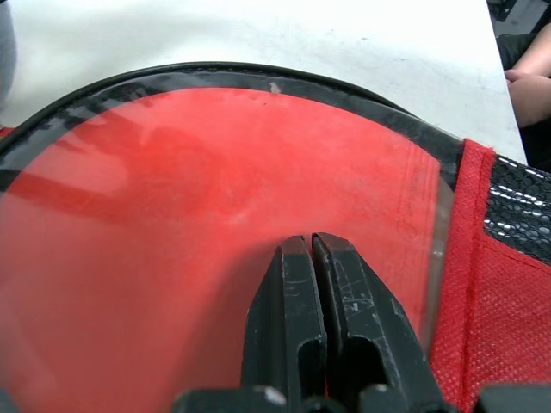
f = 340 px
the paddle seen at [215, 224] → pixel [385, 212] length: 5.8 centimetres.
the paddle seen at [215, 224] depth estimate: 11.2 centimetres.
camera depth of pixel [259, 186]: 12.3 centimetres.
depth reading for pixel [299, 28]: 22.3 centimetres.
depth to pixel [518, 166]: 13.2 centimetres.
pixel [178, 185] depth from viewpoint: 12.0 centimetres.
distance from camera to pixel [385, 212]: 11.8 centimetres.
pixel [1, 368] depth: 8.5 centimetres.
